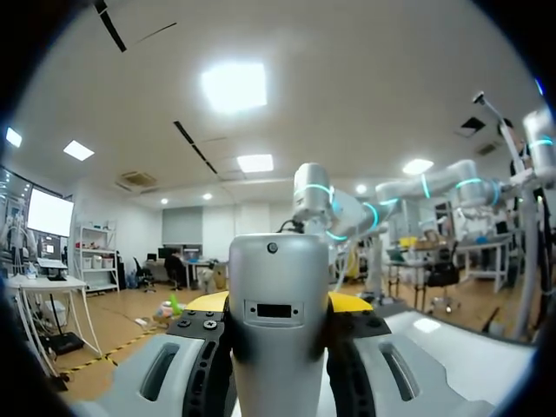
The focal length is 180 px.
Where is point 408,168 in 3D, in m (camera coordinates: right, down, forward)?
(2.996, -1.108, 3.518)

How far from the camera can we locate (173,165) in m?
2.904

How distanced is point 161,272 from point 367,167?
6249 millimetres

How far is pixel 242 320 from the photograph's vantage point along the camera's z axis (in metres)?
0.072

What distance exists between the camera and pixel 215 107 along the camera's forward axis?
1.670 meters

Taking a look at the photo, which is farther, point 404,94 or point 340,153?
point 340,153

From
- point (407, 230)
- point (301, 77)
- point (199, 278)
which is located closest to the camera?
point (301, 77)

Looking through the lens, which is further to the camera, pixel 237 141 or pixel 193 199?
pixel 193 199

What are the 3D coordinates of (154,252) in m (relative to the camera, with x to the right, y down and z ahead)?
(-4.009, 1.177, 4.679)

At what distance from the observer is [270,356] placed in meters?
0.066

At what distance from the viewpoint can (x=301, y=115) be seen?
2086mm

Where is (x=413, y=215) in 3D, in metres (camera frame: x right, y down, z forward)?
(3.702, 0.030, 4.267)

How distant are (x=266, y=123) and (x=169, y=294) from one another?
4185 millimetres

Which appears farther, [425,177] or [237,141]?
[237,141]

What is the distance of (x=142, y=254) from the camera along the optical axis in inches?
164.17

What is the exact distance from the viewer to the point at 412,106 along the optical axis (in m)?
1.662

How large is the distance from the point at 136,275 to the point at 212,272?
2.676m

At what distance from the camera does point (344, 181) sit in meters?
4.301

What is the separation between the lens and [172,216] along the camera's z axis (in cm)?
503.1

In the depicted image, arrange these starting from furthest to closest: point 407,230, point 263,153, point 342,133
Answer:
point 407,230
point 263,153
point 342,133

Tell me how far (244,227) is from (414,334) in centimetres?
504.7

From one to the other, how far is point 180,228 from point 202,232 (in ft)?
2.546

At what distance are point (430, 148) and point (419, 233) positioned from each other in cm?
252.2
